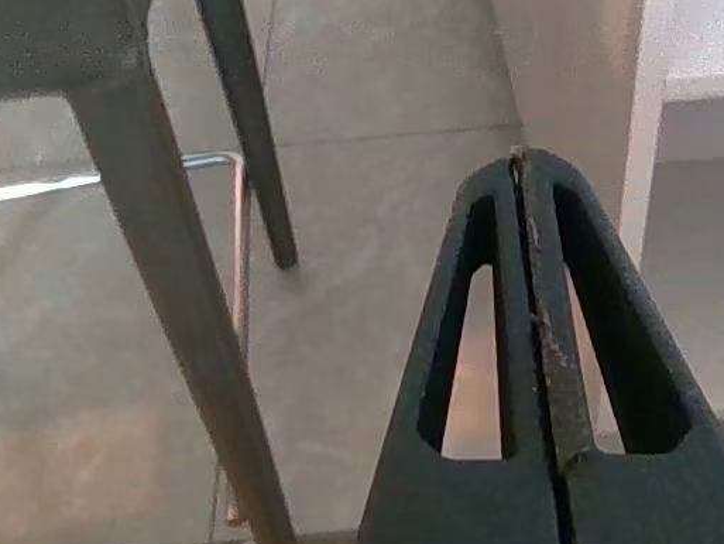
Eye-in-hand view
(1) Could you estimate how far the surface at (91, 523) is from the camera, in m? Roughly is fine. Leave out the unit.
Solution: 0.85
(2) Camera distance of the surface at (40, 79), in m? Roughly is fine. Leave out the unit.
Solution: 0.43
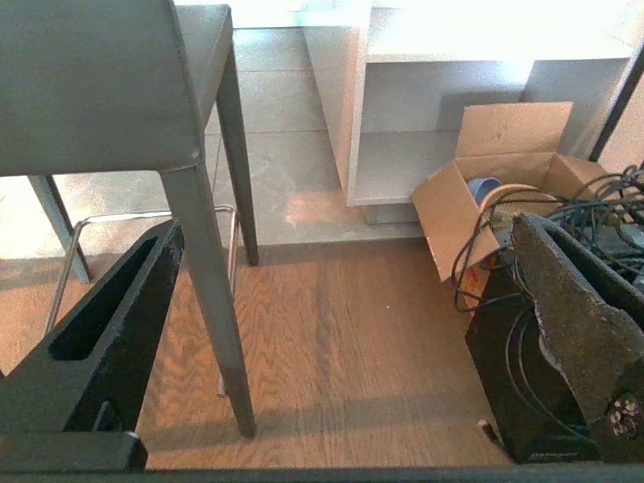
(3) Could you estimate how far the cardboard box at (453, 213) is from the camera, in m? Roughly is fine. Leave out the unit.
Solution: 0.83
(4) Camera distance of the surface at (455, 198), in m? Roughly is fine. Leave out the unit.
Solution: 0.85
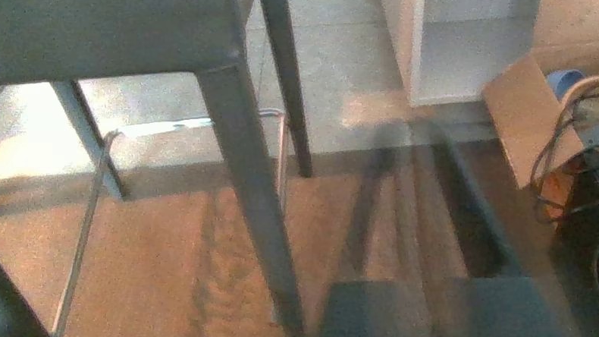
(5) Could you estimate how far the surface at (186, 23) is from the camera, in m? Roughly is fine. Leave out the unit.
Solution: 0.36
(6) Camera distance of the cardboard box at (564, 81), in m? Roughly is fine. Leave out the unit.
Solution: 0.82
